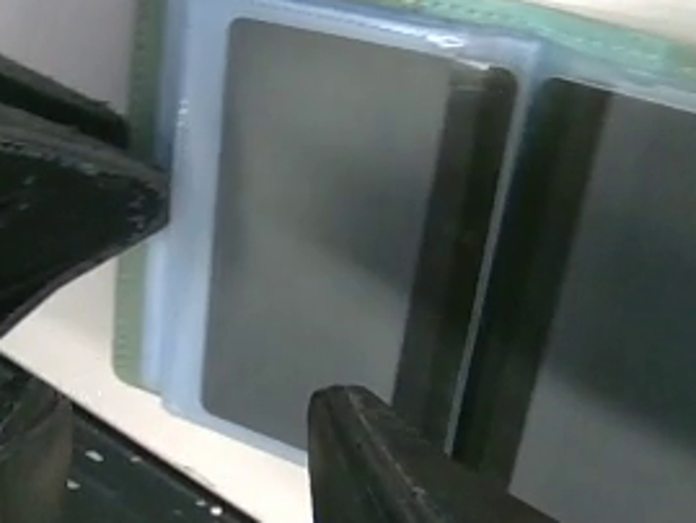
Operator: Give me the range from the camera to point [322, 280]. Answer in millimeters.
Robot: The depth is 202 mm.
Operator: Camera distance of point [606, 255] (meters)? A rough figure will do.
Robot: About 0.18 m.
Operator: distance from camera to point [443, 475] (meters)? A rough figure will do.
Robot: Point [443, 475] sits about 0.10 m away.
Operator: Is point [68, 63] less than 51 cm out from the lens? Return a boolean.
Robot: True
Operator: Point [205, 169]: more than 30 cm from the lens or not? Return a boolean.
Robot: False
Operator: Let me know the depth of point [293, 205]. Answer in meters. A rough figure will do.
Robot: Estimated at 0.20 m.
